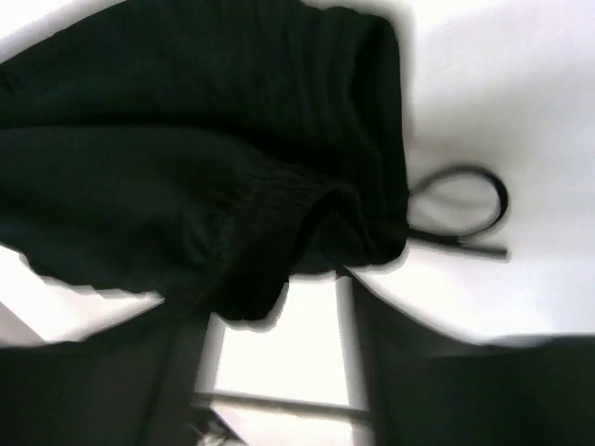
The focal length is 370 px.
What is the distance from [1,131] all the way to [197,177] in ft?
0.609

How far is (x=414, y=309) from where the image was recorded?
0.960 feet

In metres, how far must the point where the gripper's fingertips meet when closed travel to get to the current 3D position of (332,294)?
0.174

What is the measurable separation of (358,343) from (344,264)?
157 mm

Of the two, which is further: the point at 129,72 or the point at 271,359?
the point at 271,359

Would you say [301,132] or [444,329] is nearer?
[301,132]

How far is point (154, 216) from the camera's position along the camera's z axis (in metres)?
0.281

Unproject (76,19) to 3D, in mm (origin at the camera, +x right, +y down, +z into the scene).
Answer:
(-145, -136, 235)

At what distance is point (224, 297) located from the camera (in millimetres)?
132

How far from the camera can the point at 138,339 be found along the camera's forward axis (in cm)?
7.2

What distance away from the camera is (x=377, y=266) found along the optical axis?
0.258m

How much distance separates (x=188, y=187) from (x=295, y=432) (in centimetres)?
42.7

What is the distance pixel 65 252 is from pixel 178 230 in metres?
0.132

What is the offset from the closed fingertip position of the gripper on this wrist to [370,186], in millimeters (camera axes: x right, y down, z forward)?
(50, -42, 70)

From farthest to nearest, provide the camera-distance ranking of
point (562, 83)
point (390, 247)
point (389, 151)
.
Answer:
1. point (390, 247)
2. point (389, 151)
3. point (562, 83)

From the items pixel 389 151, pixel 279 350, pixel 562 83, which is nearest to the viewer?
pixel 562 83

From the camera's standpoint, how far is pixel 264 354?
16.68 inches

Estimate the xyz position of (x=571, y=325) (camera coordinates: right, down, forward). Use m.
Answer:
(0.189, 0.067, 0.248)

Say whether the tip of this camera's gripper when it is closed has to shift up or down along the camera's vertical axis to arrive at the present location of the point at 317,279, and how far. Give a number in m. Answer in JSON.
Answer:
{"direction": "down", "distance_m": 0.026}

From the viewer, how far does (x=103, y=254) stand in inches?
12.52

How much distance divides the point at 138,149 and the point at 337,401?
355 mm

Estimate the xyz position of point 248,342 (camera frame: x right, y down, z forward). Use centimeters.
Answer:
(-5.7, 13.1, 41.9)

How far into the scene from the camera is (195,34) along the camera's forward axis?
20.8 centimetres

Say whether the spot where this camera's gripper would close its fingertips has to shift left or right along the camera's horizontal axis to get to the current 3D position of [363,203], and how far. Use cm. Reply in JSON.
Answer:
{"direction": "right", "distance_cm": 4.7}

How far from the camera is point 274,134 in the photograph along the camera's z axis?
22.3 cm

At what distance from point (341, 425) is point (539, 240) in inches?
13.81

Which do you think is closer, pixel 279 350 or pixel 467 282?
pixel 467 282
